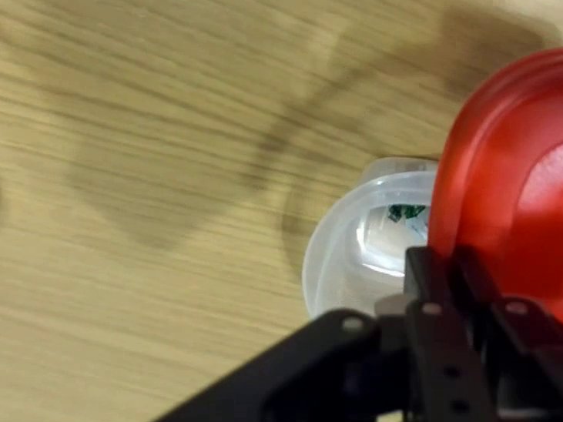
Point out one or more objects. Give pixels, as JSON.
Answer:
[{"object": "bowl", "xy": [340, 260]}]

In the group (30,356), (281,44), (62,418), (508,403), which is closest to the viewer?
(508,403)

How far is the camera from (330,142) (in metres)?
0.317

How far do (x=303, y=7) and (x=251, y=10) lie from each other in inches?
1.03

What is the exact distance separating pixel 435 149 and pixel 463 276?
0.180 metres

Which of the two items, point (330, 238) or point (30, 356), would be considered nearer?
point (330, 238)

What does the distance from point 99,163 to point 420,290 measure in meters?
0.252

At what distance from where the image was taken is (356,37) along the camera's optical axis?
28.6 centimetres

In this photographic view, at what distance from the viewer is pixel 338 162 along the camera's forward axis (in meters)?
0.323

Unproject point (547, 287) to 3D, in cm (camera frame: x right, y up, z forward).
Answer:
(8.7, -2.5, 17.7)

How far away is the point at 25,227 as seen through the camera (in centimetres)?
37.4

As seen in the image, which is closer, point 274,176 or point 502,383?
point 502,383

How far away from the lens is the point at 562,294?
178mm

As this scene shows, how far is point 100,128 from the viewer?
33.1cm

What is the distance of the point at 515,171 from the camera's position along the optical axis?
0.523 ft

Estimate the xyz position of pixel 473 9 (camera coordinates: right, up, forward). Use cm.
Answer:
(9.4, 9.9, 27.1)

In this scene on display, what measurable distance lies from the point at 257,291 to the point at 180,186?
88 mm

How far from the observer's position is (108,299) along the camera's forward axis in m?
0.398
